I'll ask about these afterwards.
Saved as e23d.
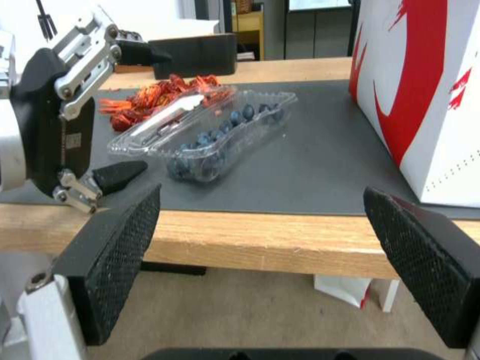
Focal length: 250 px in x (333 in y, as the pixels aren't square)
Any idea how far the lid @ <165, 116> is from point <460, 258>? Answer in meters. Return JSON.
{"answer_m": 0.34}
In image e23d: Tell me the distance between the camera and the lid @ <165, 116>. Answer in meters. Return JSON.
{"answer_m": 0.35}
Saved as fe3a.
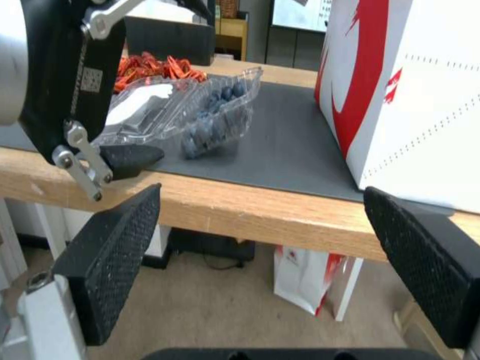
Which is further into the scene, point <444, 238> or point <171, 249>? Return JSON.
{"answer": "point <171, 249>"}
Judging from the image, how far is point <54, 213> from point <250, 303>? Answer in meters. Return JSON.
{"answer_m": 0.88}
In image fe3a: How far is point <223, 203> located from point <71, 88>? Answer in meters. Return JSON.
{"answer_m": 0.12}
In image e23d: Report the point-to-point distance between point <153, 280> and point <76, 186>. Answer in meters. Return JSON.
{"answer_m": 1.09}
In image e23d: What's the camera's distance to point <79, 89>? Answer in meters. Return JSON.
{"answer_m": 0.17}
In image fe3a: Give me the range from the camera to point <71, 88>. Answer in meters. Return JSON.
{"answer_m": 0.14}
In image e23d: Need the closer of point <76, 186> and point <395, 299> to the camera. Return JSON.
{"answer": "point <76, 186>"}
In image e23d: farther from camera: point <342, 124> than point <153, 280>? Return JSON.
{"answer": false}
